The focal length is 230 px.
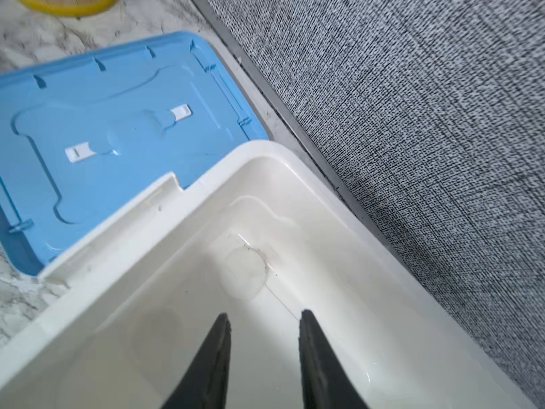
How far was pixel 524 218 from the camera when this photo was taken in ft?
0.891

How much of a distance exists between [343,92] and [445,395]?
348mm

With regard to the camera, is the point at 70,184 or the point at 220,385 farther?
the point at 70,184

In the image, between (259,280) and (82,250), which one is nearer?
(82,250)

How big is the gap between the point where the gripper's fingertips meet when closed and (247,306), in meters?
0.216

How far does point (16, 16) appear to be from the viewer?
0.980 ft

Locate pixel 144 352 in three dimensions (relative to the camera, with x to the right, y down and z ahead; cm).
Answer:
(-13.9, 15.0, 24.6)

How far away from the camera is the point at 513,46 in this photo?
0.684 feet

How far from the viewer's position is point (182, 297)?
27.4cm

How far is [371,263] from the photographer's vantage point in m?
0.180

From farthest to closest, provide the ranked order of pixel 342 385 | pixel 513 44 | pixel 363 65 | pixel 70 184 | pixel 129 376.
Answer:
pixel 363 65, pixel 70 184, pixel 129 376, pixel 513 44, pixel 342 385

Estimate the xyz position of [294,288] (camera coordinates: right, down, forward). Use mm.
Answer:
(28, 105, 315)

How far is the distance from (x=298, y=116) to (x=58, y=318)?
407mm

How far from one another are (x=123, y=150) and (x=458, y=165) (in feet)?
1.396

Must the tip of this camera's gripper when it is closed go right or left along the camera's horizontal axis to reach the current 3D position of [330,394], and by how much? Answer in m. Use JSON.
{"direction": "right", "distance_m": 0.021}

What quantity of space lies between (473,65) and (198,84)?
345mm

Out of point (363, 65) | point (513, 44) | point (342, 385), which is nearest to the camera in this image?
point (342, 385)

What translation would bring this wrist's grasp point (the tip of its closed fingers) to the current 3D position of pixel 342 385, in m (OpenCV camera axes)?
(0.024, -0.003, -0.033)

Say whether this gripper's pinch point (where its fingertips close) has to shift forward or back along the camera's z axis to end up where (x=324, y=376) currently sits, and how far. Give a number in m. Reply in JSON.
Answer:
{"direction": "back", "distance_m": 0.031}

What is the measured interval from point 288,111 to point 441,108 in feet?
0.779

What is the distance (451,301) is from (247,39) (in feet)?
1.824

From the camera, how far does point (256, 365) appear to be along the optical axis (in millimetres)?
281

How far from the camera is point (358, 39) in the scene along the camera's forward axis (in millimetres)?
292

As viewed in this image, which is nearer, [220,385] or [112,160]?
[220,385]

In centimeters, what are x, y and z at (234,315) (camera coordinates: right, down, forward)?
(-4.8, 12.9, 28.9)

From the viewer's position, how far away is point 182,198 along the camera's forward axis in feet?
0.460

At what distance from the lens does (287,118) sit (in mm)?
421
